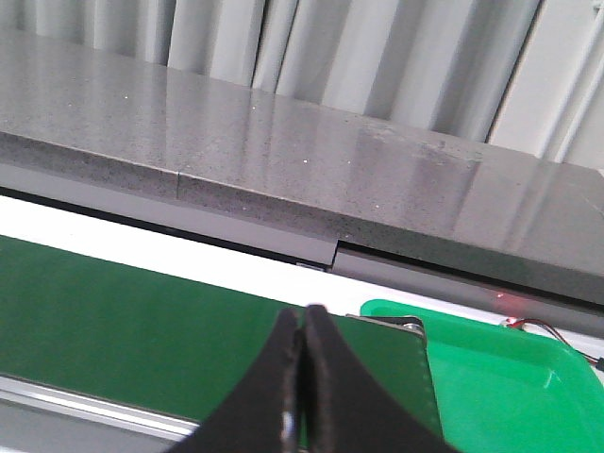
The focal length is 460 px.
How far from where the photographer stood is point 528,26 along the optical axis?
1.042 m

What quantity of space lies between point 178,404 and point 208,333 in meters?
0.073

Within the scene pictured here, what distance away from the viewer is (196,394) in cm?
32.9

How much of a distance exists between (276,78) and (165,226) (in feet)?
2.029

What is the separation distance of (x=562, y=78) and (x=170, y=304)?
1.041 m

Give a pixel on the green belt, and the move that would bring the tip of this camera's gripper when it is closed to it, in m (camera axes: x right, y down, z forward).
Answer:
(114,312), offset (-0.154, 0.048, 0.268)

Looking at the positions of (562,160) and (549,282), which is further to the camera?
(562,160)

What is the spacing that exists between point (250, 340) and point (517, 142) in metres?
0.984

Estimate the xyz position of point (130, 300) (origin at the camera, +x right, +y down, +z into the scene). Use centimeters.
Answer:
(-14.4, 7.3, 40.1)

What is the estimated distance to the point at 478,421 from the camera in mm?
456

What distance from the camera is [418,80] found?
112.5cm

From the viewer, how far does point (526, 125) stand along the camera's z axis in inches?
44.06

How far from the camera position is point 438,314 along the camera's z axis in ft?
1.799

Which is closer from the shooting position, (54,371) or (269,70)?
(54,371)

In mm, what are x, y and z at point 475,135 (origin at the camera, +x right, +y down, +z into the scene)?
(434, -197, 1151)

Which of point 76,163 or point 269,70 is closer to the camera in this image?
point 76,163

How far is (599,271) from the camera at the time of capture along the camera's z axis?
59.9 cm

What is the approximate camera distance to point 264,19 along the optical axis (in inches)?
42.91
